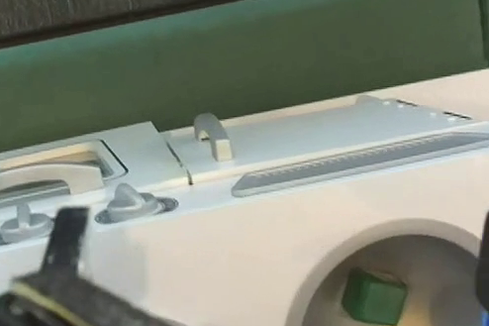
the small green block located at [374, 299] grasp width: 4 centimeters
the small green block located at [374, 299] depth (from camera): 48 centimeters
